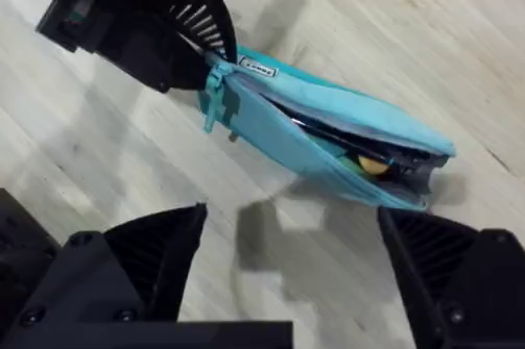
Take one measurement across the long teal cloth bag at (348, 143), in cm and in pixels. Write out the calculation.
Actual size ≈ 19.4 cm
Endpoints: (206, 88), (429, 175)
Apparent size = √((429 - 206)² + (175 - 88)²) = 239 px
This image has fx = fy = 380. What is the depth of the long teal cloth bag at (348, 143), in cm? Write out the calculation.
Depth = focal length × actual size / apparent size = 380 × 19.4 / 239 = 30.8 cm
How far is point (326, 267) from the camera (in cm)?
38.5
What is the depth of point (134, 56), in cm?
24.4
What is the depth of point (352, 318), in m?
0.382
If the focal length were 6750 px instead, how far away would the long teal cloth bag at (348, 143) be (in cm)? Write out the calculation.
Depth = focal length × actual size / apparent size = 6750 × 19.4 / 239 = 547.9 cm
